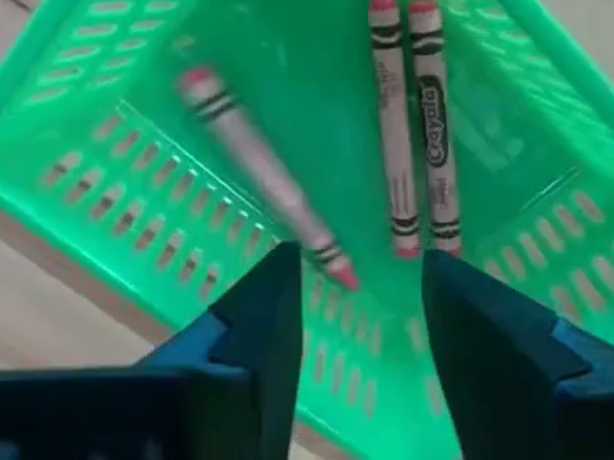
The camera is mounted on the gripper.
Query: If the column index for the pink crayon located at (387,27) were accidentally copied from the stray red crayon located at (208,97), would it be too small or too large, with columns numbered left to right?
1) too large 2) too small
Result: 2) too small
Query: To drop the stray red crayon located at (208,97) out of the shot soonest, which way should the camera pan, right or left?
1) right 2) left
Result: 1) right
